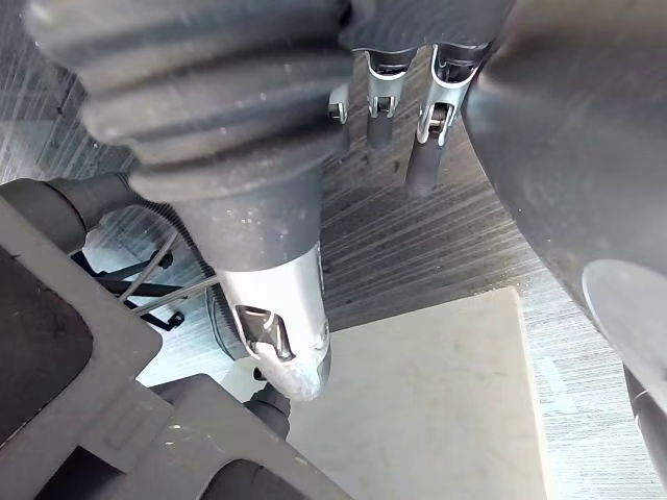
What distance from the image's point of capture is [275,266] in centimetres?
5.8

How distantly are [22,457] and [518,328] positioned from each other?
578 millimetres

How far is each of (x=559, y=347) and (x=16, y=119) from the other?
1.372 metres

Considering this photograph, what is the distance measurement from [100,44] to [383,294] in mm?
674

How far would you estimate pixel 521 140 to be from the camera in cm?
6.2

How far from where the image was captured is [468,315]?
0.587 m

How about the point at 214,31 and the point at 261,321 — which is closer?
the point at 214,31

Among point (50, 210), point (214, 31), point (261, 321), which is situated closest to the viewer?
point (214, 31)

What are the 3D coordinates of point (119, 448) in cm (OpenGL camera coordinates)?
(-11.2, -10.1, -16.9)

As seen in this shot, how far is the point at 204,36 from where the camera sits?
0.037 meters

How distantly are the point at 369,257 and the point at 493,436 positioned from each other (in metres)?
0.358

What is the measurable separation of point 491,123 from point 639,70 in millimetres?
39

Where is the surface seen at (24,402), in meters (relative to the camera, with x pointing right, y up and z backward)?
(-0.143, -0.067, -0.147)

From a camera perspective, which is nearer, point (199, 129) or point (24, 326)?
point (199, 129)

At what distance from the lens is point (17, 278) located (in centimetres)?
15.7

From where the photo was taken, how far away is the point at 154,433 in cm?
18.1

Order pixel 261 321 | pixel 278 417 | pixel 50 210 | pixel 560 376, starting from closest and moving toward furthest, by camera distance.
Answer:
pixel 261 321
pixel 50 210
pixel 278 417
pixel 560 376

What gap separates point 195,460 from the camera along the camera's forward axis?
0.618 feet

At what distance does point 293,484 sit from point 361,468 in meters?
0.320

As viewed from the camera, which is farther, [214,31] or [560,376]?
[560,376]

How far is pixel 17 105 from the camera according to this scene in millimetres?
766

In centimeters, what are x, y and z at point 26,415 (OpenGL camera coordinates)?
(-14.2, -7.3, -14.7)

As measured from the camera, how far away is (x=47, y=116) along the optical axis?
0.754 metres
